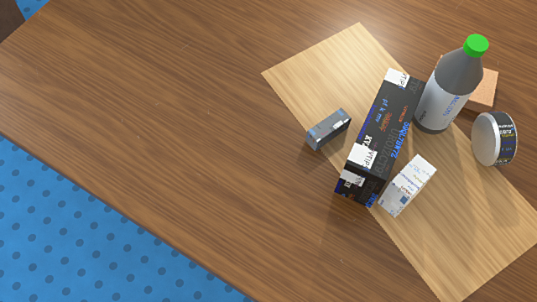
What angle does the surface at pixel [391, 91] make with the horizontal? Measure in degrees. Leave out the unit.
0
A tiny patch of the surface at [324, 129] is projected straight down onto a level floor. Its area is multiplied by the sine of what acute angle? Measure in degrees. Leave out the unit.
89
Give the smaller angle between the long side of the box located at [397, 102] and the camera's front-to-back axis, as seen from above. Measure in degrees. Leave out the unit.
21
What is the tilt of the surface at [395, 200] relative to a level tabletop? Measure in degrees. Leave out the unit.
90
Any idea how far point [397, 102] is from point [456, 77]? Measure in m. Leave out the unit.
0.089
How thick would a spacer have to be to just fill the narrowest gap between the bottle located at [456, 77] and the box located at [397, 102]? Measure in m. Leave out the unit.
0.007
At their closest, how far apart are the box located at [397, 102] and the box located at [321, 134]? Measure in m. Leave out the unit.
0.022
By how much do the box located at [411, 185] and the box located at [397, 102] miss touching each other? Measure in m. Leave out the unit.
0.007
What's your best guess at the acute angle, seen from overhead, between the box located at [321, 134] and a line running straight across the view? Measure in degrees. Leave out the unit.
38
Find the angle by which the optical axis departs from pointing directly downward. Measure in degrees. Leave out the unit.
27
